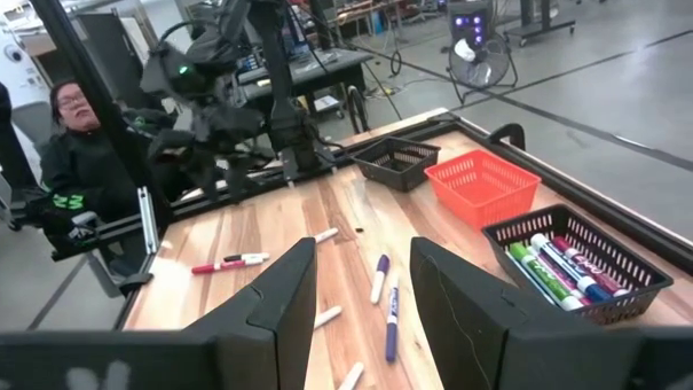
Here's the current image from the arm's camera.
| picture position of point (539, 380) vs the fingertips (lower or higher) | Lower |
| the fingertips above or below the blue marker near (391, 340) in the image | Above |
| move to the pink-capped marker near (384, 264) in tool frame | Right by 0.07 metres / down by 0.24 metres / forward by 0.36 metres |
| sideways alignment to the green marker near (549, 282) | Right by 0.23 metres |
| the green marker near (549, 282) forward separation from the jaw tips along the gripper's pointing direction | 0.25 metres |
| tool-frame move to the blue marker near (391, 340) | Right by 0.06 metres / down by 0.26 metres / forward by 0.24 metres |
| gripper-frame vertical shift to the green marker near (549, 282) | Down by 0.19 metres |
